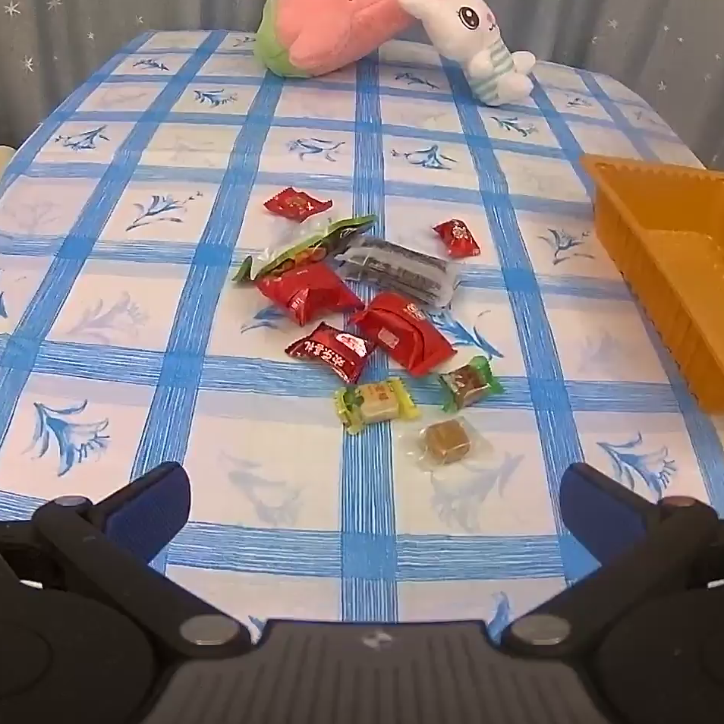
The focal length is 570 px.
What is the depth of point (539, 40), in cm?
80.0
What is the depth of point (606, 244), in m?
0.474
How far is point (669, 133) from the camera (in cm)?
69.7
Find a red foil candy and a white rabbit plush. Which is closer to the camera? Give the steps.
Red foil candy: pixel (313, 290), depth ≈ 35.6 cm
White rabbit plush: pixel (460, 26), depth ≈ 56.6 cm
Depths: 35.6 < 56.6
Closer: red foil candy
